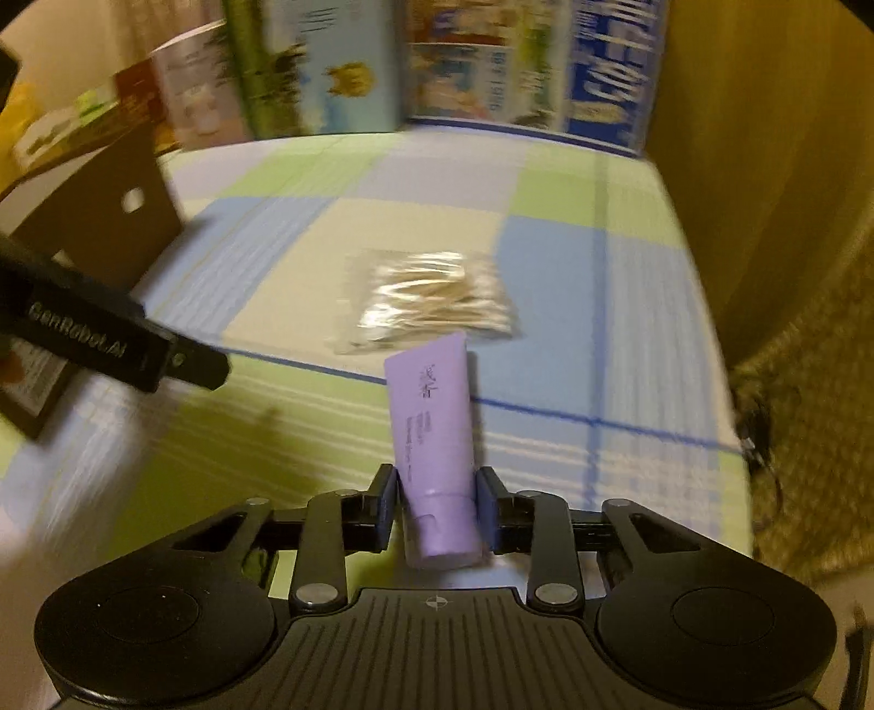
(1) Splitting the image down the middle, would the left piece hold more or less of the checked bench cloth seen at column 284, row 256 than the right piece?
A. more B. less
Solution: A.
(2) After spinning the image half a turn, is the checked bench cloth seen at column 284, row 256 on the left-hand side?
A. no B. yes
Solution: A.
